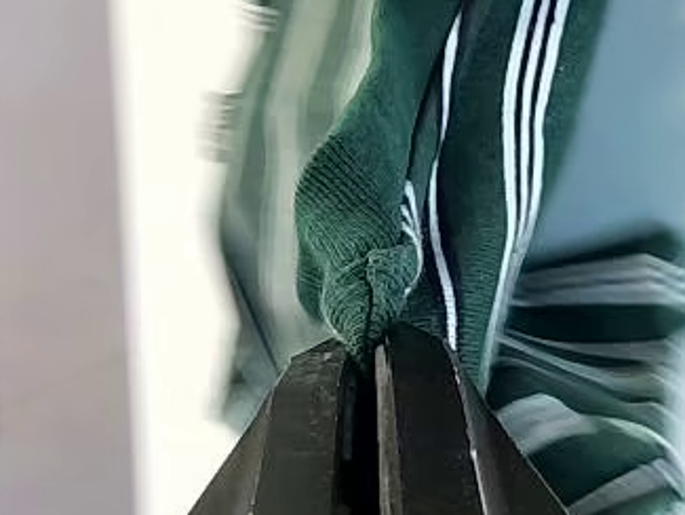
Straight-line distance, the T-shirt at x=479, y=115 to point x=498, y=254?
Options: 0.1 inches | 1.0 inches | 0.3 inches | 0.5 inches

1.0 inches

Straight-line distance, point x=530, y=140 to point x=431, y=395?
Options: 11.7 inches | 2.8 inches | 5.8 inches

2.8 inches

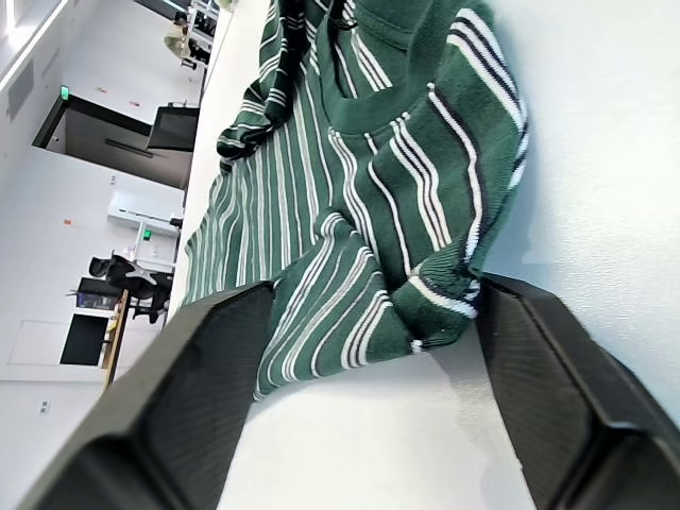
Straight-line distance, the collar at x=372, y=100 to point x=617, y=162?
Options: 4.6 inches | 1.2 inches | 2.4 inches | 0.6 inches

4.6 inches

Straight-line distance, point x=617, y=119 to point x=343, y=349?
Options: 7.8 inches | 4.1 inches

4.1 inches

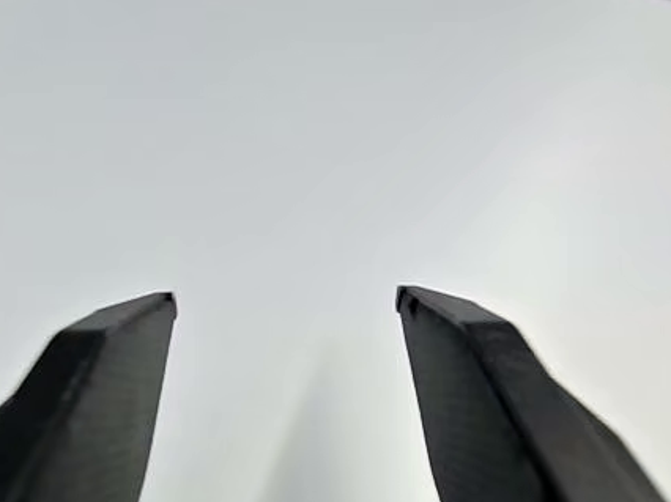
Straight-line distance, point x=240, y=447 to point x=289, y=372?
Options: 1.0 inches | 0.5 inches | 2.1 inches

1.0 inches

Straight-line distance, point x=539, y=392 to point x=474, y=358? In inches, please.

0.4 inches

